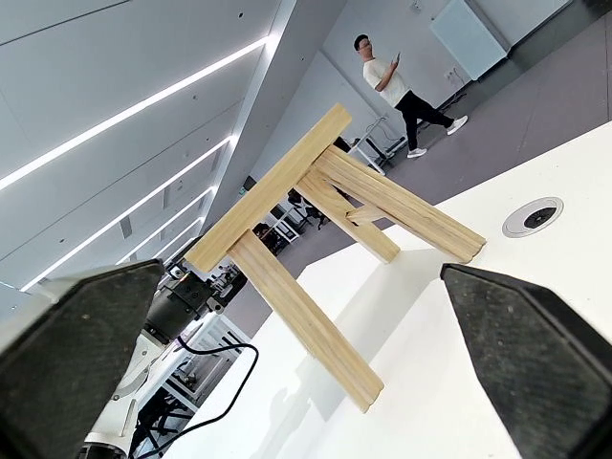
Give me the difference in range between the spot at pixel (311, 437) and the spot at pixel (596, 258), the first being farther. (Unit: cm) 9.9
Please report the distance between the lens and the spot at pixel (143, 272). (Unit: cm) 8.3
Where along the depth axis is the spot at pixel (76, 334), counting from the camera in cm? 6.0
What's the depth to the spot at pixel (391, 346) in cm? 32.1
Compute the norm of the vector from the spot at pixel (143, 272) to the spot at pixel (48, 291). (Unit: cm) 2.3
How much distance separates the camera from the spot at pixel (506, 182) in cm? 39.3
